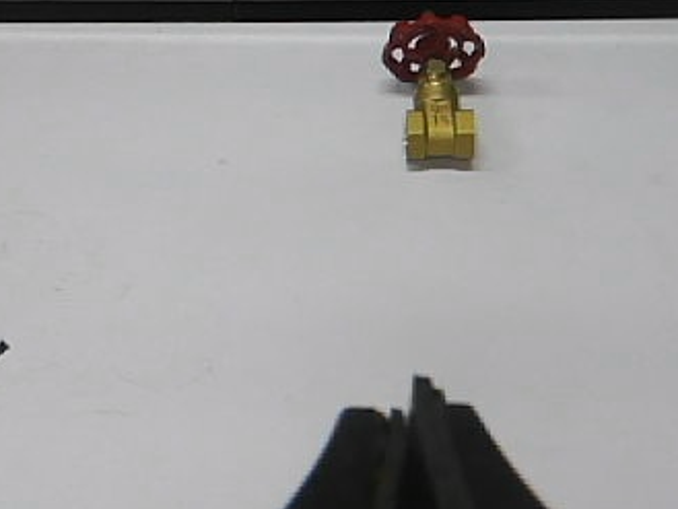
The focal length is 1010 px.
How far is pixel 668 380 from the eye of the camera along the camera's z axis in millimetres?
402

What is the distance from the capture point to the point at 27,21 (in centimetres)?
58.4

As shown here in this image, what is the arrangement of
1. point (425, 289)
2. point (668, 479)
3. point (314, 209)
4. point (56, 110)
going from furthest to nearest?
point (56, 110) > point (314, 209) > point (425, 289) > point (668, 479)

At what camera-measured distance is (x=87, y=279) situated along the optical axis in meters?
0.449

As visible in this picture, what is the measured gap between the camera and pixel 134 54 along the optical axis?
559 millimetres

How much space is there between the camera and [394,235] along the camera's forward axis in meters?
0.462

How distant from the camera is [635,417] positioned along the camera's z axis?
1.282 ft

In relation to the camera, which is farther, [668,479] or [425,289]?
[425,289]

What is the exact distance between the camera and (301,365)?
414 mm

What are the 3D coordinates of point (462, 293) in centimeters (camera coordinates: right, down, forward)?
(5.4, 1.7, 43.7)

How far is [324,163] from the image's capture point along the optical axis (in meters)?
0.496

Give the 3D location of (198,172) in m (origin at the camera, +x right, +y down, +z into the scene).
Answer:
(-0.068, -0.040, 0.495)

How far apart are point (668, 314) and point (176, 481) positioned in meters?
0.214

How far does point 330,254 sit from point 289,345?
5.4cm

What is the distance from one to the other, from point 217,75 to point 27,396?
0.696 feet

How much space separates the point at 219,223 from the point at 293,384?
0.323 feet

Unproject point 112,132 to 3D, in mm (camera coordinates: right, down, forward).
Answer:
(-113, -61, 515)

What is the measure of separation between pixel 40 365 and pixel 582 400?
0.218 meters

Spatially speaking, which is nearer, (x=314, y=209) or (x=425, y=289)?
(x=425, y=289)

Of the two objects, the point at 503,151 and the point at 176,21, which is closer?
the point at 503,151

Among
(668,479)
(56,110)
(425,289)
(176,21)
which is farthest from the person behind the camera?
(176,21)

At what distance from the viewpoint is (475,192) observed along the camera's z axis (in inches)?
18.88

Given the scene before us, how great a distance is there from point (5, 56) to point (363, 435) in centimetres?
49.8
